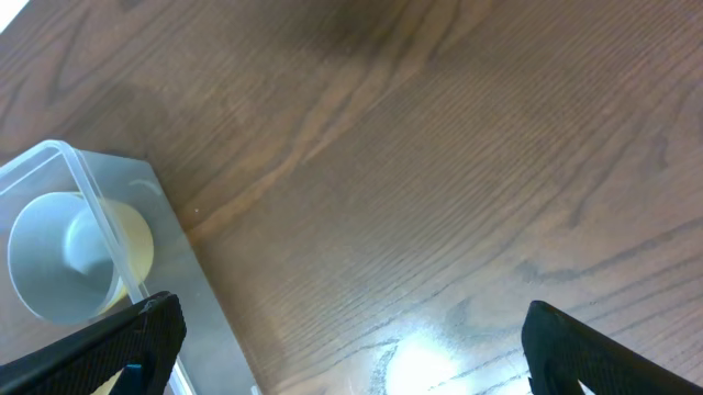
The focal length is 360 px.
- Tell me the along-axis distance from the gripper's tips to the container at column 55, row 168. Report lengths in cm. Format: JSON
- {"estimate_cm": 21.2}
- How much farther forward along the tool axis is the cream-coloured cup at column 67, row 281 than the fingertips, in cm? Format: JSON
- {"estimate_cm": 21.2}
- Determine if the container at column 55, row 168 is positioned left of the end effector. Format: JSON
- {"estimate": true}
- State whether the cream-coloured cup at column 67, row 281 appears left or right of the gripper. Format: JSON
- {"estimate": "left"}
